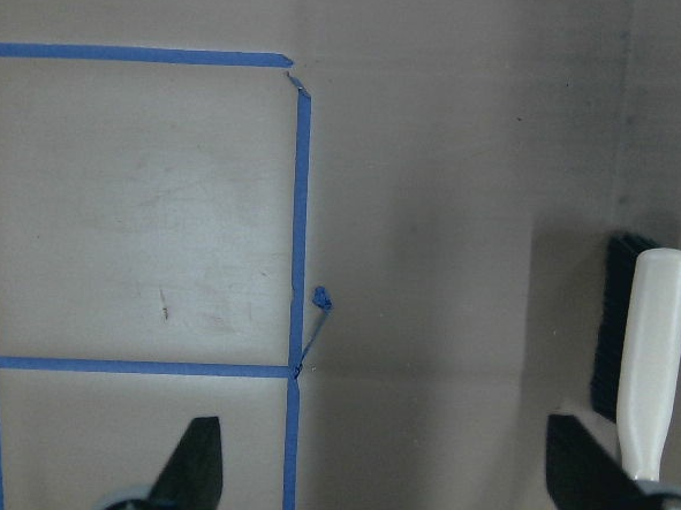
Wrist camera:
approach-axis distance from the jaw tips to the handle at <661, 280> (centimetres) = 20
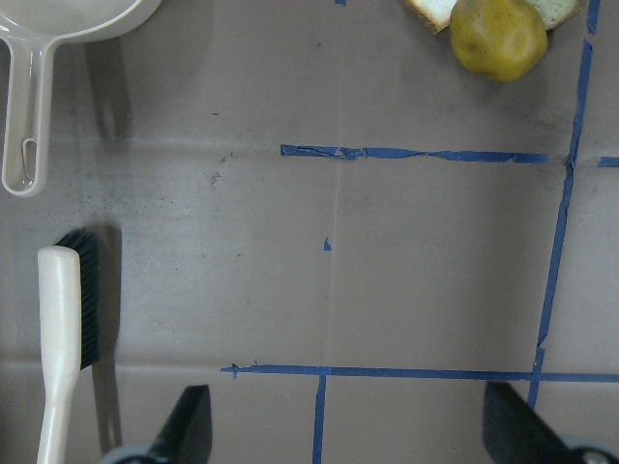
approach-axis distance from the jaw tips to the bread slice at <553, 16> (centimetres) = 26
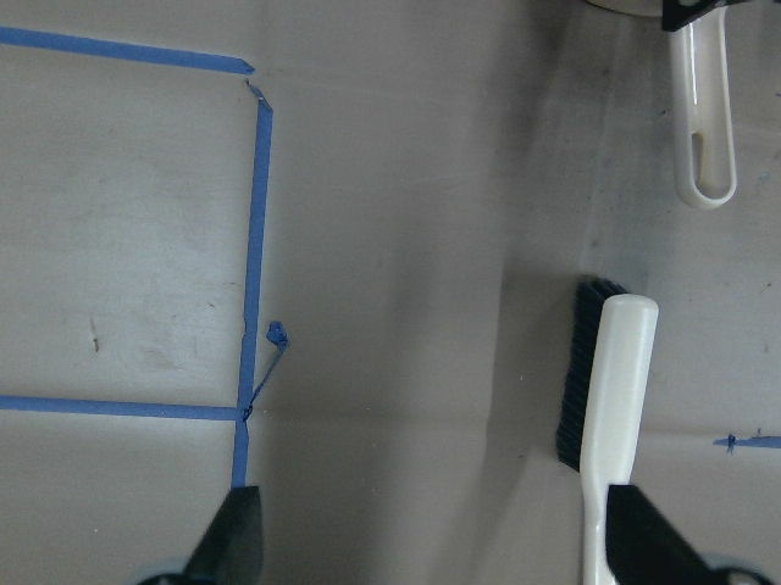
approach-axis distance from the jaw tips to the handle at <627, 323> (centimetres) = 21
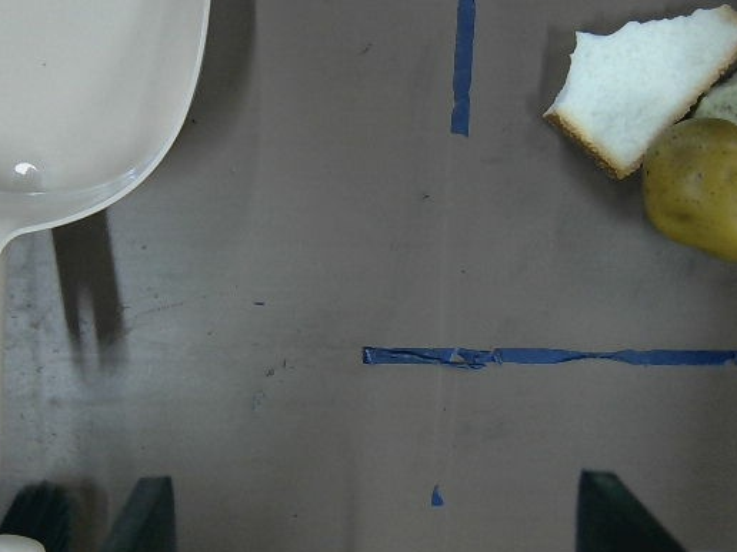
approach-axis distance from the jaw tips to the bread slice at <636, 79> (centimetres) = 22
